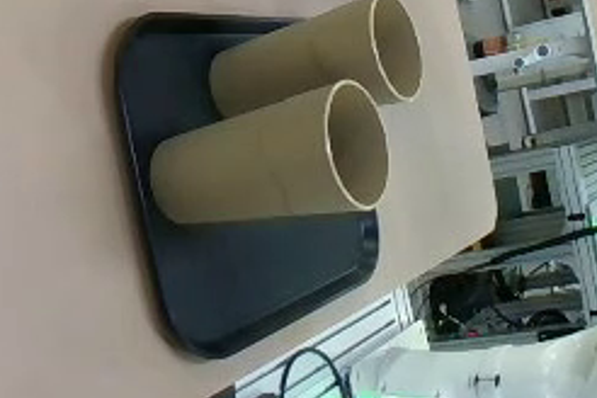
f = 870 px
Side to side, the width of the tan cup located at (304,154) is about 7.3 centimetres.
